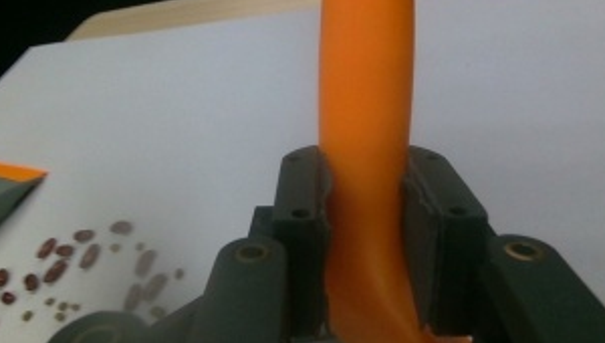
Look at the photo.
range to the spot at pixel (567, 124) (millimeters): 206
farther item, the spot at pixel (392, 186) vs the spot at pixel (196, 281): spot at pixel (196, 281)
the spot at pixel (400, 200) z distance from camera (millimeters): 90
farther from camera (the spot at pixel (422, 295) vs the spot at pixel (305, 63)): spot at pixel (305, 63)
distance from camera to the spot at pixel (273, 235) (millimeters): 74
